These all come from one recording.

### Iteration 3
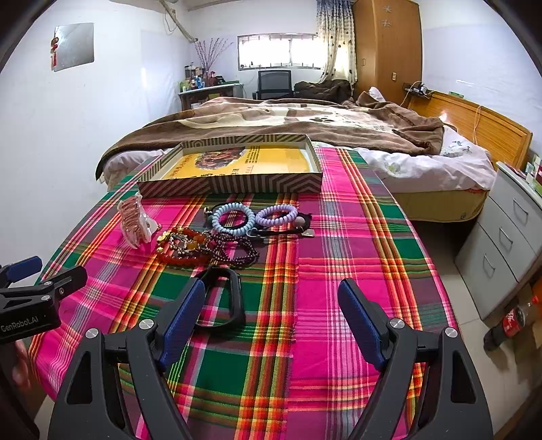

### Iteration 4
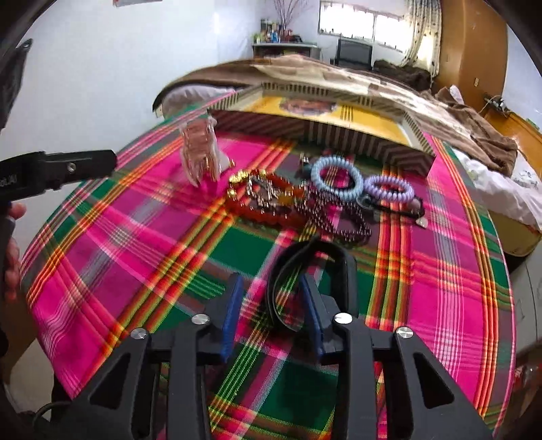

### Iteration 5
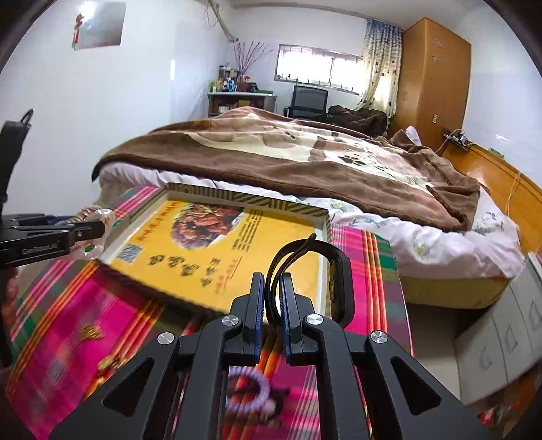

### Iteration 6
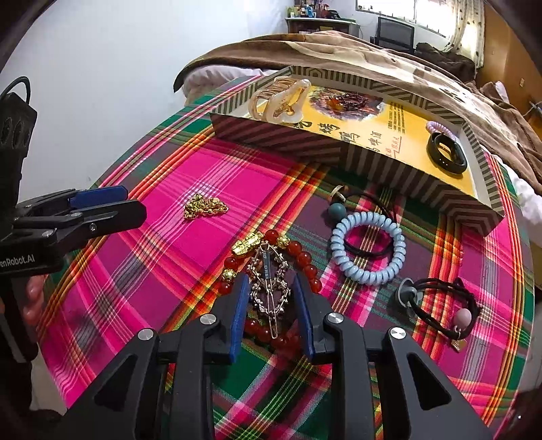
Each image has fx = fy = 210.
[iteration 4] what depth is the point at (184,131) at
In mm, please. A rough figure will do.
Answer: 181 mm
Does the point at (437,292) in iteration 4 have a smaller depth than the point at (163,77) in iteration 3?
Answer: Yes
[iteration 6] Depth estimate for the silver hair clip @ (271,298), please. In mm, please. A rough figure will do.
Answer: 121 mm
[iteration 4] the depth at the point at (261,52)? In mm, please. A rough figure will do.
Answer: 1894 mm
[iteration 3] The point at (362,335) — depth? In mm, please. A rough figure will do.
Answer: 75 mm
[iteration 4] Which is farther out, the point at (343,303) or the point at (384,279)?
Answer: The point at (384,279)
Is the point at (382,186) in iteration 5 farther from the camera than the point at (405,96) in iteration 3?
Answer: No
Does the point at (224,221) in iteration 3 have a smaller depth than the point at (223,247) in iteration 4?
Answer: No
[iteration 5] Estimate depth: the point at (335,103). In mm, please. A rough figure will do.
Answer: 2164 mm
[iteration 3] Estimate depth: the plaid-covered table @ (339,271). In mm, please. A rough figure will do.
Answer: 203 mm
